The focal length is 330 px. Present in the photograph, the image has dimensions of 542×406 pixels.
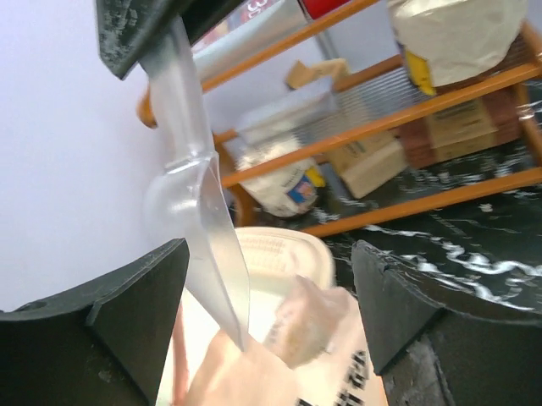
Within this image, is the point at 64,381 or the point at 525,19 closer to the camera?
the point at 64,381

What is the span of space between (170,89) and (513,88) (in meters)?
0.483

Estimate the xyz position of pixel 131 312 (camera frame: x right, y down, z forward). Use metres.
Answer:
(-0.039, 0.029, 0.091)

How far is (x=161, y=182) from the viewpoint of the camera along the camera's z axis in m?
0.169

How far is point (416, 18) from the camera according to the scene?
334 millimetres

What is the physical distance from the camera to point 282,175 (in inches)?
20.41

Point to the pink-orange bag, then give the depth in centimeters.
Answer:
(279, 372), 23.3 centimeters

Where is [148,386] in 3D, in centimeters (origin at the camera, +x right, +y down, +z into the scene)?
(-3.9, 5.8, 10.4)

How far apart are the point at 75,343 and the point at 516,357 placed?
0.078 metres

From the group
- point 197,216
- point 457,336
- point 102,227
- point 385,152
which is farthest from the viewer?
point 102,227

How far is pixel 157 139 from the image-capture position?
24.05 inches

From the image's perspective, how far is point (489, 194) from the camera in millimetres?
442

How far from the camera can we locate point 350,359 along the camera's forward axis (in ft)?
0.800

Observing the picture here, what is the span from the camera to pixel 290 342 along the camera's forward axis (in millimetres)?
278

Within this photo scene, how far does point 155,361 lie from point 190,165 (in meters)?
0.093

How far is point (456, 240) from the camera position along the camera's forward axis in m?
0.447

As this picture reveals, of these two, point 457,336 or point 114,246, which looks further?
point 114,246

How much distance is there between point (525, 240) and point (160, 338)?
45.6 centimetres
